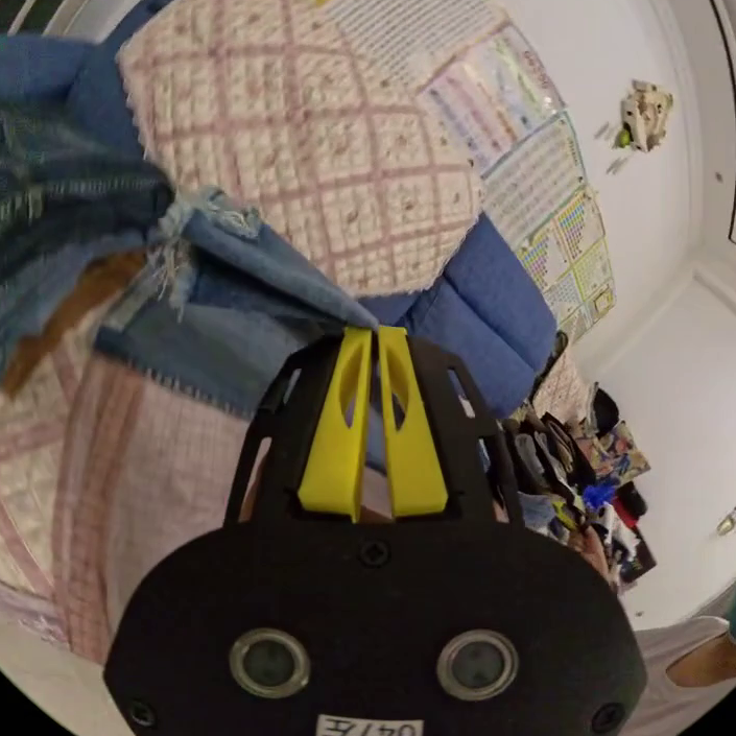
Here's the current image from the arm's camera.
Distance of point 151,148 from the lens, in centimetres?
46.4 cm

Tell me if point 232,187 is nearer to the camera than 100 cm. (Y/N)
Y

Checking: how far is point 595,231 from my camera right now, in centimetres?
168.2 cm

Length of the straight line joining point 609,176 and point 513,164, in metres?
0.919 m

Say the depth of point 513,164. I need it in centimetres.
127.3 cm

